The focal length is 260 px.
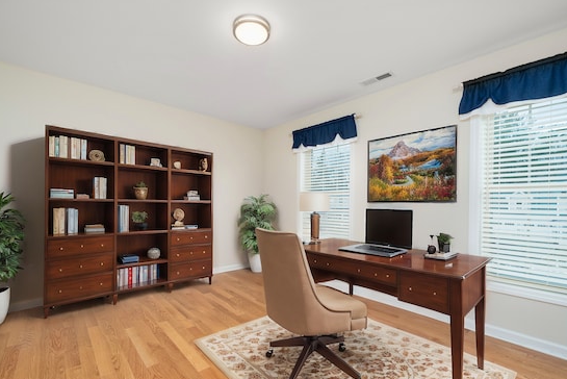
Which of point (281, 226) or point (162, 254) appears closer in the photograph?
point (162, 254)

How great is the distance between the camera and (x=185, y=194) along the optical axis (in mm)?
4011

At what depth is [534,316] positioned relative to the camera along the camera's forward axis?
7.23 feet

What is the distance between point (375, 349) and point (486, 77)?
2.66m

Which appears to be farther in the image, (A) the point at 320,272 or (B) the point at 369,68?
(B) the point at 369,68

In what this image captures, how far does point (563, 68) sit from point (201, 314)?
393cm

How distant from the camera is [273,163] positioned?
4.94m

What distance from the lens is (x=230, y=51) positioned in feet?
8.22

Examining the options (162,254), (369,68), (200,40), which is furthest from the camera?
(162,254)

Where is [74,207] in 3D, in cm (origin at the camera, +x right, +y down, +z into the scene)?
(-253, 23, 305)

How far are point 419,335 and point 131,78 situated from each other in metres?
4.10

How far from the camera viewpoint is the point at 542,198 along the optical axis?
2253 millimetres

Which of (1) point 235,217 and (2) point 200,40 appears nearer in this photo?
(2) point 200,40

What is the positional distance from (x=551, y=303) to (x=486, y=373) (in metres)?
0.90

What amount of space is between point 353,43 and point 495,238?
2262 mm

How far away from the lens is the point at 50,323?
7.95 feet

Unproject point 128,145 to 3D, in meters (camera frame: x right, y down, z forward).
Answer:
(-1.98, -0.56, 3.27)

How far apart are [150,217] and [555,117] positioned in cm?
453

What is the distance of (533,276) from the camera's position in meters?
2.27

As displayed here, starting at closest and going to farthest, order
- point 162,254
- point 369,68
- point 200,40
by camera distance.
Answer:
point 200,40 → point 369,68 → point 162,254

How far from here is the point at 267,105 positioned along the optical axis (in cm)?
390

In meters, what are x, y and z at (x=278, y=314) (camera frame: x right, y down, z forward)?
(-0.04, 0.89, 1.79)

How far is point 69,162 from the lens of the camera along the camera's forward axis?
295cm
